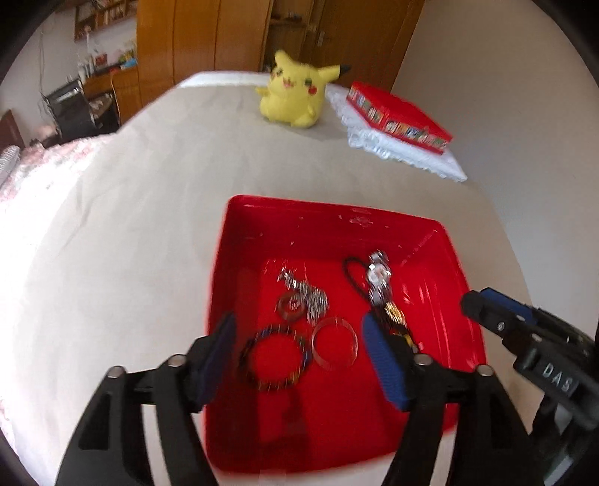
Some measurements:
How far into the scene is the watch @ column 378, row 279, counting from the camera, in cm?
24 cm

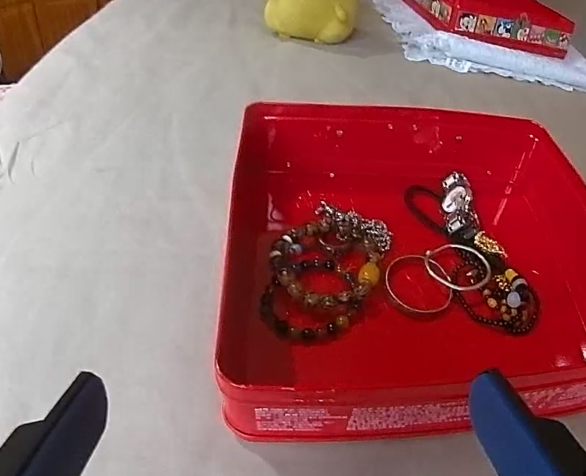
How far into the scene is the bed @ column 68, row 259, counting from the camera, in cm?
30 cm

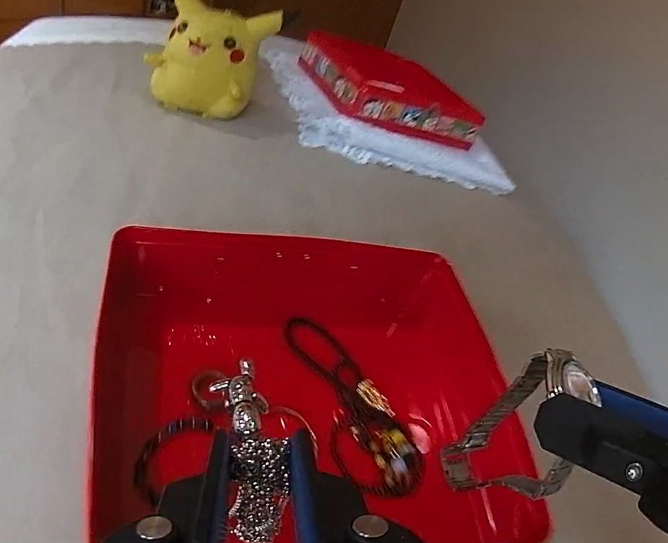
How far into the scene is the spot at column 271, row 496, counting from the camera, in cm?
11 cm

